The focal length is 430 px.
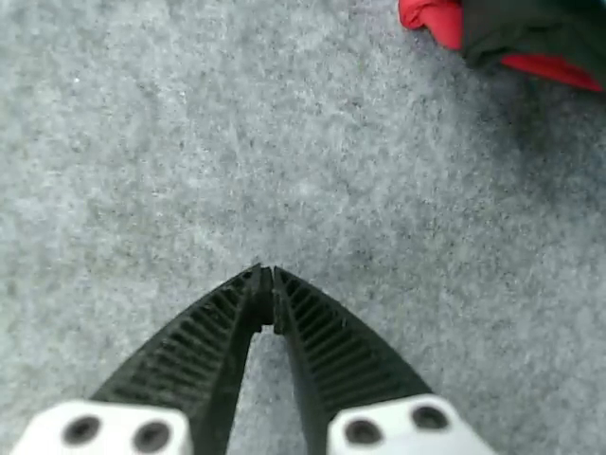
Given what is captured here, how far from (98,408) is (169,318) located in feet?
0.20

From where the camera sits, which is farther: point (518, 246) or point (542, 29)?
point (518, 246)

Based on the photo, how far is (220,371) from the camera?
0.09 m

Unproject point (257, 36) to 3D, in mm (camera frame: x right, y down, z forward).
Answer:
(-13, -60, 140)

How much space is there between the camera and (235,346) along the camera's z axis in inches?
4.03

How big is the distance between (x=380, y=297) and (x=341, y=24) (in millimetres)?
90

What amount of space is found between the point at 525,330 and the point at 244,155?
0.11 meters

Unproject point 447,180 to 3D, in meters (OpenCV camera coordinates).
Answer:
(0.050, -0.014, 0.142)

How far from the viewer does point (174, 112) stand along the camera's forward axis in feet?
0.46

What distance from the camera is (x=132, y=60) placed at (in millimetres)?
138

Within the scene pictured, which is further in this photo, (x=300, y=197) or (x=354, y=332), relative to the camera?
(x=300, y=197)

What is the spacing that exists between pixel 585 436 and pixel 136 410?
145 mm

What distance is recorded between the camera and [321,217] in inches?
5.49

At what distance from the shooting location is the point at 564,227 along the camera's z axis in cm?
14.4

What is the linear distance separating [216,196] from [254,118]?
0.092 ft

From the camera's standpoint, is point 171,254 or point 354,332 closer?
point 354,332

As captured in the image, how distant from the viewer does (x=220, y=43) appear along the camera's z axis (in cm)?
14.0

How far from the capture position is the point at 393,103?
5.58 inches

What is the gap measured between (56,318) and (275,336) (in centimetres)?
6.8

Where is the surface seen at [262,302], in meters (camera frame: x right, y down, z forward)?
(-0.010, 0.023, 0.120)

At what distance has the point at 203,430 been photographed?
79mm
